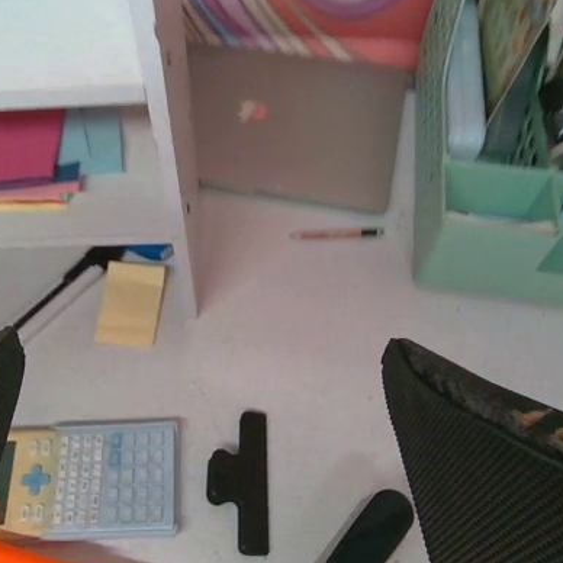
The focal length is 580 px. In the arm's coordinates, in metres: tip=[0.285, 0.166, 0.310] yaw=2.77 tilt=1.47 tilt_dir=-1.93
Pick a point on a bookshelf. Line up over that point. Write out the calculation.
Bookshelf: pixel (67, 21)
Where the gripper would land: (238, 545)
Gap right in the image ≈ -0.085 m
Gap up in the image ≈ 0.233 m
Image right, in the arm's axes = (cos(yaw), sin(yaw)) = (cos(2.77), sin(2.77)) = (-0.932, 0.363)
Image up, in the arm's axes = (-sin(yaw), cos(yaw)) = (-0.363, -0.932)
Move = gap right × image right + gap up × image up = -0.085 × (-0.932, 0.363) + 0.233 × (-0.363, -0.932) = (-0.005, -0.248) m
Target = tip + move = (0.285, 0.166) + (-0.005, -0.248) = (0.280, -0.082) m
Length of the move = √((-0.005)² + (-0.248)²) = 0.248 m
Lined up before moving (within 0.02 m)? 0.248 ≥ 0.02, so no
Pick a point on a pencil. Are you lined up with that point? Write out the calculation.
Pencil: pixel (328, 234)
Where the gripper would land: (238, 545)
Gap right in the image ≈ 0.088 m
Gap up in the image ≈ 0.266 m
Image right, in the arm's axes = (cos(yaw), sin(yaw)) = (cos(2.77), sin(2.77)) = (-0.932, 0.363)
Image up, in the arm's axes = (-sin(yaw), cos(yaw)) = (-0.363, -0.932)
Move = gap right × image right + gap up × image up = 0.088 × (-0.932, 0.363) + 0.266 × (-0.363, -0.932) = (-0.179, -0.216) m
Target = tip + move = (0.285, 0.166) + (-0.179, -0.216) = (0.106, -0.050) m
Length of the move = √((-0.179)² + (-0.216)²) = 0.281 m
Lined up (within 0.02 m)? 0.281 ≥ 0.02, so no
